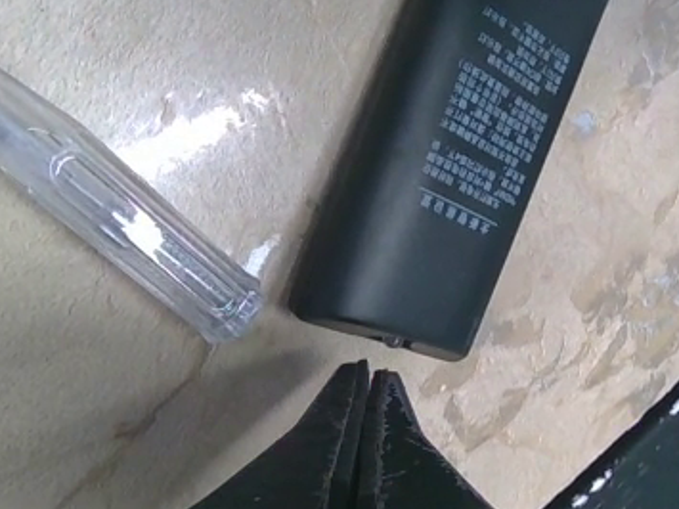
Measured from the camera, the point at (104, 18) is 124 mm away.
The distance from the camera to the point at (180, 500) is 154 mm.
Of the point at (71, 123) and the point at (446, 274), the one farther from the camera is the point at (446, 274).
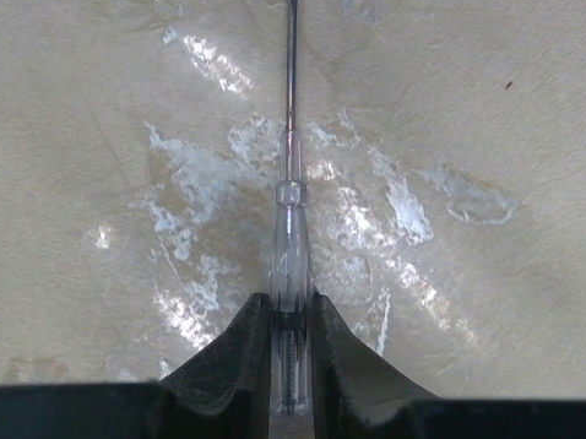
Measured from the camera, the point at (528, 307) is 152 mm away.
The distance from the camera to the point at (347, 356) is 93 mm.
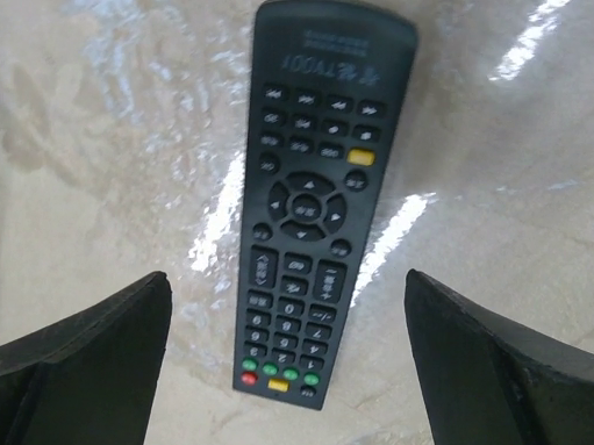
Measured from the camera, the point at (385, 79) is 131 mm away.
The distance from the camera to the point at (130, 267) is 219 mm.
